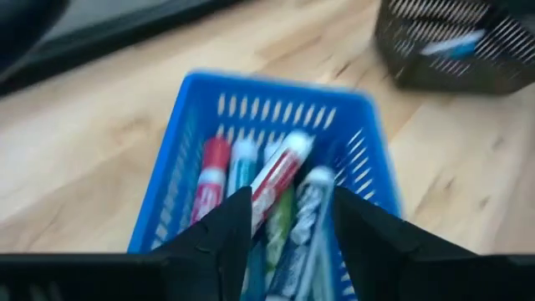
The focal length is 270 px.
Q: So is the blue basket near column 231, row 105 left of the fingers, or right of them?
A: Left
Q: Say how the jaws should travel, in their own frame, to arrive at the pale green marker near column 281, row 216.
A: Left 0.4 centimetres / down 2.7 centimetres / forward 2.9 centimetres
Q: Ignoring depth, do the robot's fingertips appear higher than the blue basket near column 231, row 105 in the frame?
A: No
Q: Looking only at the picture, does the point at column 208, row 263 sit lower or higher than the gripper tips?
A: Lower
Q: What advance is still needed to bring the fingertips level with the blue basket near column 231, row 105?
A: About 7.6 centimetres
